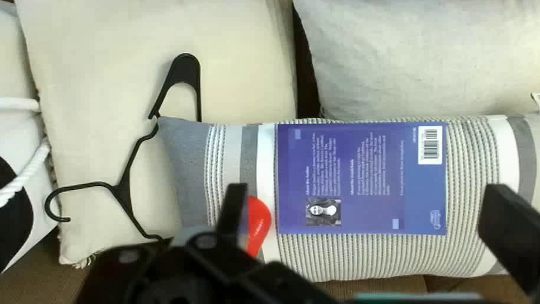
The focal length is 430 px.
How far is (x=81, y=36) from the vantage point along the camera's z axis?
0.62 meters

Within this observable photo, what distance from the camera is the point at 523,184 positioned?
58.9 cm

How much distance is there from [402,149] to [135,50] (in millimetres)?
405

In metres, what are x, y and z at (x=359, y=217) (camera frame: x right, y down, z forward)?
(0.125, 0.092, 0.600)

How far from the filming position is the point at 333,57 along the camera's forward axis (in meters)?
0.68

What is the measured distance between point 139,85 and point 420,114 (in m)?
0.43

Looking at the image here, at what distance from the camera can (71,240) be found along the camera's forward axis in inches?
27.09

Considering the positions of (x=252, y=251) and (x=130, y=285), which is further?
(x=252, y=251)

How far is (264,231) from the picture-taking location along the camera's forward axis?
0.57m

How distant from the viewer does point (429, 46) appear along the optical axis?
0.63 m

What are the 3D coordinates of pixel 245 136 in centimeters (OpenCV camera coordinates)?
(-3.5, -2.2, 61.4)

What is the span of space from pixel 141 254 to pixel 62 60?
1.963 ft

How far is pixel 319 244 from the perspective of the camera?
623mm

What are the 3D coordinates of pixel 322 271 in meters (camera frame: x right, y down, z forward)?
(0.080, 0.182, 0.651)

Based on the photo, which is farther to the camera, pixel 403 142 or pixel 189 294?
pixel 403 142

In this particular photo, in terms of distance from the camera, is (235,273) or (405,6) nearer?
(235,273)

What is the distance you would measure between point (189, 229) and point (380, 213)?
0.29 m

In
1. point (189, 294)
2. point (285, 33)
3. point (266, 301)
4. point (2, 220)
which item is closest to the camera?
point (266, 301)

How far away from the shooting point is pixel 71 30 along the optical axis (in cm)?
62.3

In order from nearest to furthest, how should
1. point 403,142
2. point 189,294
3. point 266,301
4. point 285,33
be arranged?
point 266,301, point 189,294, point 403,142, point 285,33

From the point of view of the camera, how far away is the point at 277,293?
8.8cm

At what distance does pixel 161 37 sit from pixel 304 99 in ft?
0.91

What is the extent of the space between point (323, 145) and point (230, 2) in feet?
0.87
